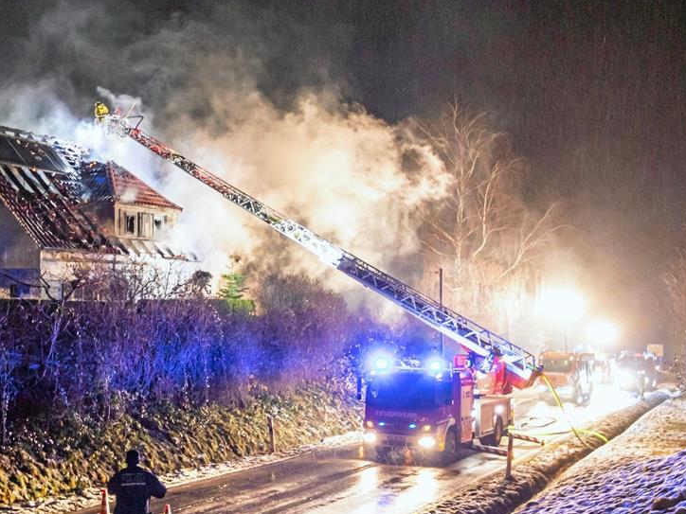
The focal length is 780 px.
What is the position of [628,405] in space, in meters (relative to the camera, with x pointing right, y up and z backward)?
(12.14, -6.37, -34.82)

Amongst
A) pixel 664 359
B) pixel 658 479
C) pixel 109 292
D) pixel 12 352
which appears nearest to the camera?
pixel 658 479

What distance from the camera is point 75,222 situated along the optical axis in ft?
102

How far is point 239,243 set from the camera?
3956 cm

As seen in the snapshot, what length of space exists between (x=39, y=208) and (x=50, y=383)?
15727mm

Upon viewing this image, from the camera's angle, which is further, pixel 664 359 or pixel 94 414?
pixel 664 359

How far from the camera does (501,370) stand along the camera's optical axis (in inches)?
887

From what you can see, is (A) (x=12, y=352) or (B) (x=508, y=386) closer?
(A) (x=12, y=352)

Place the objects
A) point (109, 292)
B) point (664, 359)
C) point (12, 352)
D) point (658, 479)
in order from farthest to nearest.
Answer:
point (664, 359) → point (109, 292) → point (12, 352) → point (658, 479)

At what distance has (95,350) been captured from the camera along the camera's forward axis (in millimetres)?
17610

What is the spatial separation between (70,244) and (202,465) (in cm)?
1375

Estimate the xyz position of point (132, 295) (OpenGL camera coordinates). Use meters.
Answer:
(-5.33, -0.98, -19.42)

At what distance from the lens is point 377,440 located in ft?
65.4

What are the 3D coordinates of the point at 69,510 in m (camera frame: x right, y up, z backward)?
(-5.02, -4.68, -13.97)

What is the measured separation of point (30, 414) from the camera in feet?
51.9

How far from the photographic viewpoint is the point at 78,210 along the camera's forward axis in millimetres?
31966

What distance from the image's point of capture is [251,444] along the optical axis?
838 inches

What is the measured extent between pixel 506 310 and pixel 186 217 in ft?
81.4

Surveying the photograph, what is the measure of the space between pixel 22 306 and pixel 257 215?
9476 mm

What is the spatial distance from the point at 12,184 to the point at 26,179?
1.10 meters

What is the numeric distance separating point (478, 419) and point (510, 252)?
34364 mm

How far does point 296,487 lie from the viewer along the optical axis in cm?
1669

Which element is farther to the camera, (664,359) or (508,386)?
(664,359)
